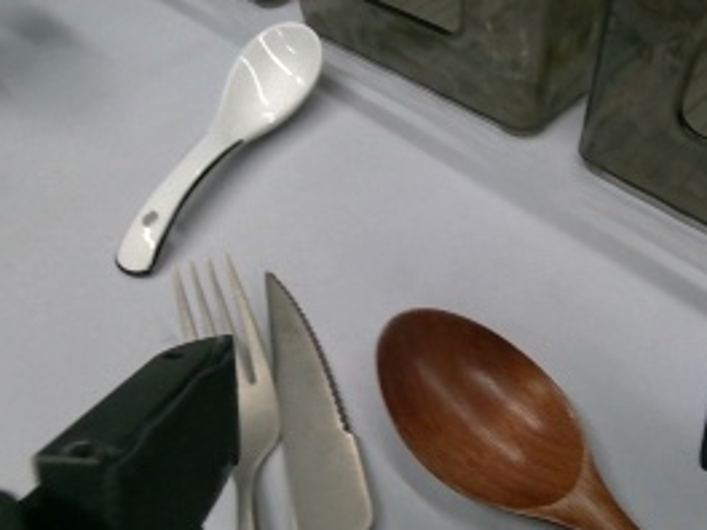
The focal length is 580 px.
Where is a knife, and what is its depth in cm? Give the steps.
Location: (328, 483)
Edge pixels: (286, 460), (358, 451)
Apparent size = sqrt((358 - 286)^2 + (460 - 451)^2) = 73 px
True size: about 2.0 cm
Distance = focal length * true size / apparent size = 580 * 2.0 / 73 = 15.9 cm
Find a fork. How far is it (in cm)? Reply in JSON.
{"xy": [253, 368], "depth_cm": 17.9}
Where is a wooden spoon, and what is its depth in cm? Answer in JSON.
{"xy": [480, 410], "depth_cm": 15.4}
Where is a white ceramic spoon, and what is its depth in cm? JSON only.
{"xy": [271, 78], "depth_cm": 24.8}
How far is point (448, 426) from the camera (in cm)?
15.2
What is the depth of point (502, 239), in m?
0.204
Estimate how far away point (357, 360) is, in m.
0.180
